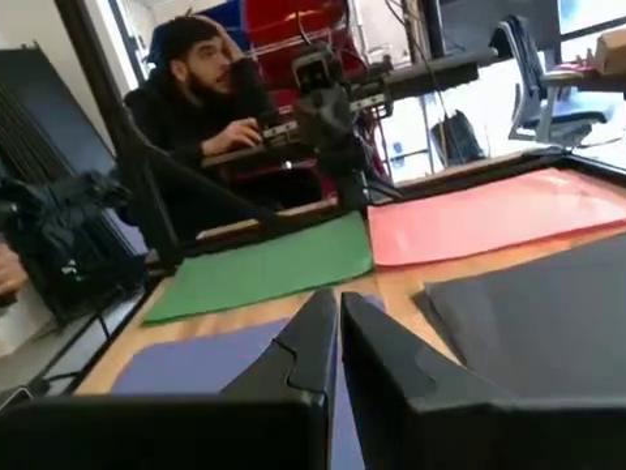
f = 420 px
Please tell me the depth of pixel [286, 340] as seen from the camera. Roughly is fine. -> Roughly 8 cm.
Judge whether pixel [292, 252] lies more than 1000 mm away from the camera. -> no
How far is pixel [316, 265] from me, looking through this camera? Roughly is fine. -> 61 cm from the camera.
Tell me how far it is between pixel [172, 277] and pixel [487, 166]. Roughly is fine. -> My estimate is 61 cm.
